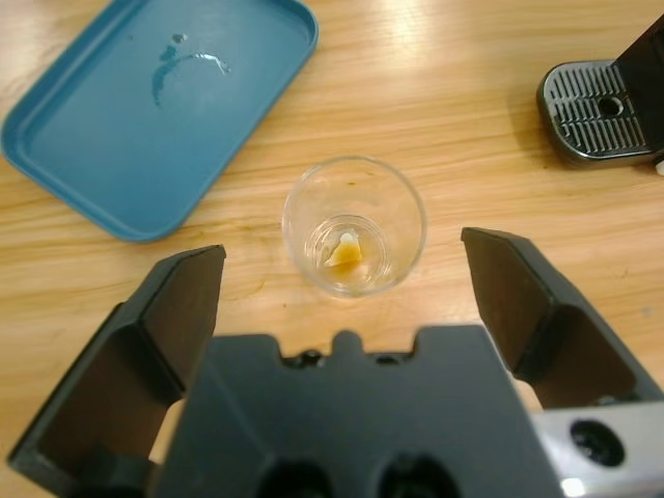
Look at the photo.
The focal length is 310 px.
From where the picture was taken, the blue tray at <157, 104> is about 9.8 in away.
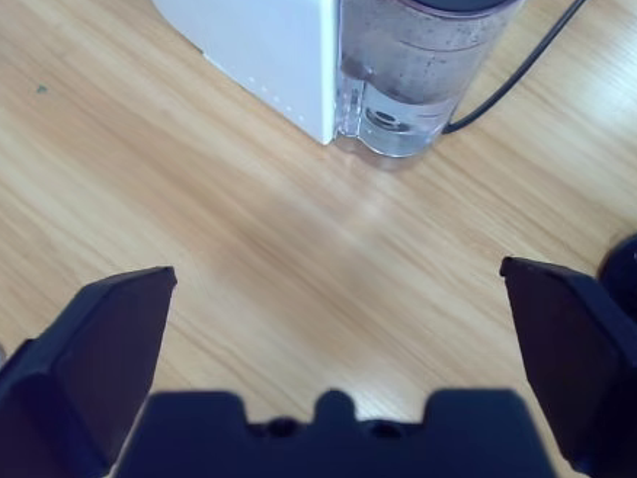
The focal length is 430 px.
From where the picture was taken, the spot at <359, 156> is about 13.8 in away.
